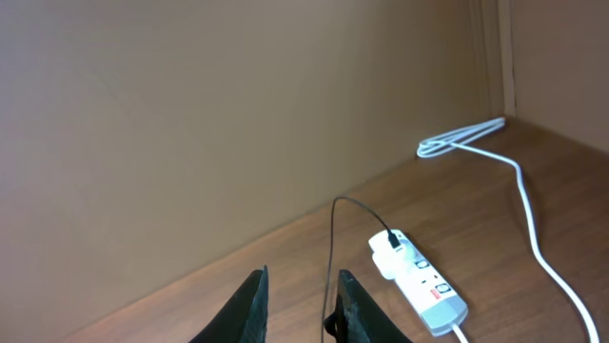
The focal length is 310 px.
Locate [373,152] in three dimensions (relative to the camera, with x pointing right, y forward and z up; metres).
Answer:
(0.175, 0.749, 0.044)

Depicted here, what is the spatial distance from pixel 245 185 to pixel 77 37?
410 millimetres

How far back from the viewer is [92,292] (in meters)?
0.766

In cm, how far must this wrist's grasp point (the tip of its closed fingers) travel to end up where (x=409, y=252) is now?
46.3

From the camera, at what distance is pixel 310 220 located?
0.761 m

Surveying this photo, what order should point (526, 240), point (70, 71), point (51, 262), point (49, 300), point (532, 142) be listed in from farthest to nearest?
1. point (49, 300)
2. point (51, 262)
3. point (532, 142)
4. point (70, 71)
5. point (526, 240)

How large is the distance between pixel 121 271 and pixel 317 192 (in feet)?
1.707

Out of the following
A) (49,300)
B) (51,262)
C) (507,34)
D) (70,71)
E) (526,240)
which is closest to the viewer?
(526,240)

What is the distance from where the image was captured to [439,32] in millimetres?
640

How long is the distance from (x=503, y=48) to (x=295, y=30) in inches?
17.08

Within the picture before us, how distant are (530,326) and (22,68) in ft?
2.849

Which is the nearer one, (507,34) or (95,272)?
(507,34)

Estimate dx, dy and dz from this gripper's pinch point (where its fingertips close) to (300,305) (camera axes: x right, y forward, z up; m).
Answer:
(-0.002, 0.490, -0.220)

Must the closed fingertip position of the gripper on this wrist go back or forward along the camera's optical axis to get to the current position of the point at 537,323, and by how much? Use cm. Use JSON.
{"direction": "forward", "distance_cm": 31.2}

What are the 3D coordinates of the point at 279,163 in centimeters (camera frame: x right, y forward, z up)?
(-5.0, 70.7, 1.7)

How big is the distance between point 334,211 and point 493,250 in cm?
34.2

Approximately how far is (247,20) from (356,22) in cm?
20.8

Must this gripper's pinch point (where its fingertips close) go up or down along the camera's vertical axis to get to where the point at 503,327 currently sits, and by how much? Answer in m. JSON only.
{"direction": "down", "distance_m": 0.179}

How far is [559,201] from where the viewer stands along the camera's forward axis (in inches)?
20.65

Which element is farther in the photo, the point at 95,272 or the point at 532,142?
the point at 95,272

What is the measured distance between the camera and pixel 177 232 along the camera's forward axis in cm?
73.5

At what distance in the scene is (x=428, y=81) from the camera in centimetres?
68.9

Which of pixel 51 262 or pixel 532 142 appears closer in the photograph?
pixel 532 142

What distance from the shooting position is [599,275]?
0.419 metres

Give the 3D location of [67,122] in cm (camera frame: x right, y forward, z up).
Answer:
(-43.6, 56.9, 9.0)

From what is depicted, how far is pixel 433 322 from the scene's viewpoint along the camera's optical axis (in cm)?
43.9

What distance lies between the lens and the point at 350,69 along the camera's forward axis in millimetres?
637
